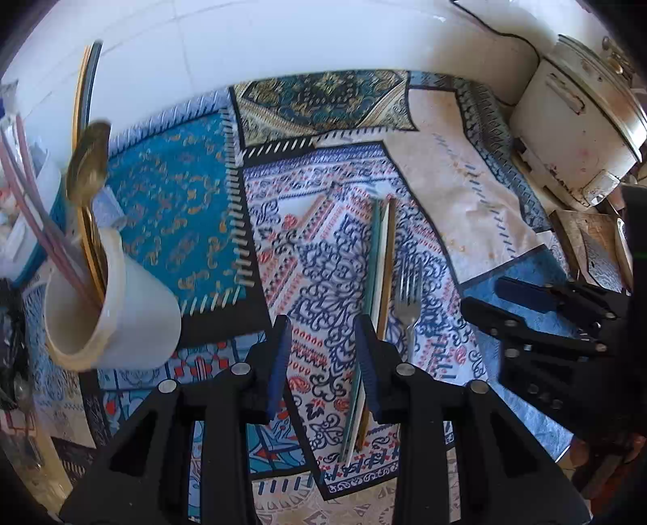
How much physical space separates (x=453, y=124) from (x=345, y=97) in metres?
0.175

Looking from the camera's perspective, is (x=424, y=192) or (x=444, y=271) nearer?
(x=444, y=271)

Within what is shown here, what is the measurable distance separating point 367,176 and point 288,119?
135 millimetres

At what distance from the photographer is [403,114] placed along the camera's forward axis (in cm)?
30.5

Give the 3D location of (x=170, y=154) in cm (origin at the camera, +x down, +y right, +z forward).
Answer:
(-13.7, -19.9, 25.5)

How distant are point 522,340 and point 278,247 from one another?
191 millimetres

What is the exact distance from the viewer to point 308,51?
0.717 ft

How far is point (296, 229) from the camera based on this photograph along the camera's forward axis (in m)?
0.218

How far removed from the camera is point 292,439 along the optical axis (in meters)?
0.148

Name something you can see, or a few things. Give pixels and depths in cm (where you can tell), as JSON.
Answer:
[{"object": "metal fork", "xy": [407, 299], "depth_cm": 19.8}, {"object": "white cup", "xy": [121, 315], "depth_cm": 9.8}, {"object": "patterned cloth", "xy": [316, 250], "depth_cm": 21.2}, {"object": "gold spoon", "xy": [87, 162]}, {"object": "white cooker", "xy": [574, 117]}]

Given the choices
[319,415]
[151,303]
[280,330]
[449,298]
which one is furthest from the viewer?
[449,298]

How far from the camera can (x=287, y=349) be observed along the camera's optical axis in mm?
105

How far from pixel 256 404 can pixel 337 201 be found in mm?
197

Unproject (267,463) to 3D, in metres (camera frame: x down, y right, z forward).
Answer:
(0.155, -0.043, 0.138)

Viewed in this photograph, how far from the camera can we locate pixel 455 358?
18.0cm

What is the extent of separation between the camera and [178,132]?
0.248m

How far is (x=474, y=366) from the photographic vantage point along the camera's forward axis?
177 mm

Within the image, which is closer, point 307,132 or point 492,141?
point 307,132
